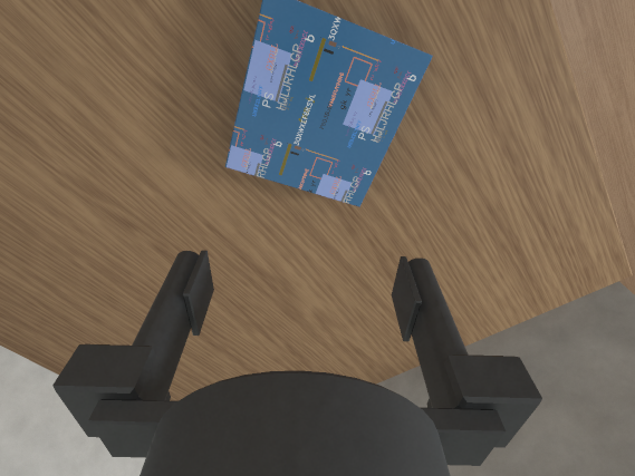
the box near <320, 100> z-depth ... 28.8 centimeters
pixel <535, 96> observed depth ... 32.4 centimeters
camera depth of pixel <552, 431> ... 47.9 centimeters
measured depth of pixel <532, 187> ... 38.0 centimeters
